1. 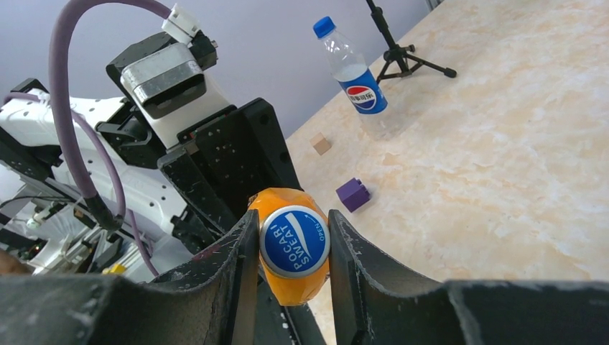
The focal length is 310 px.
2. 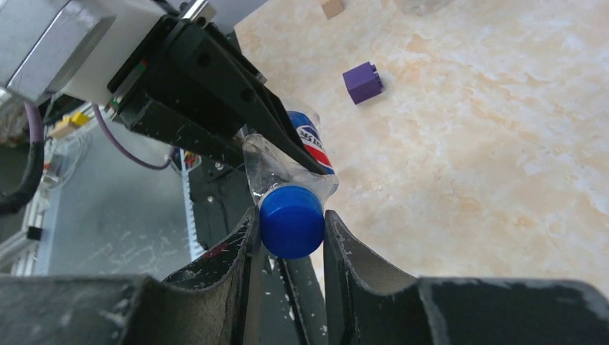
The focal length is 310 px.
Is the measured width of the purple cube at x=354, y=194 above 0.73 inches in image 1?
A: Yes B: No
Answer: A
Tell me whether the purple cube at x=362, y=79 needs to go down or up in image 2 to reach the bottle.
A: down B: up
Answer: A
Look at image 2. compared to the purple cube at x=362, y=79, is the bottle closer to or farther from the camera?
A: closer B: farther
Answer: A
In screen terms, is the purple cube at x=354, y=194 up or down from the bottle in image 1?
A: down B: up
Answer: A
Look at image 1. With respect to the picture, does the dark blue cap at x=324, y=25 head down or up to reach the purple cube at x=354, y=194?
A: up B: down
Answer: B
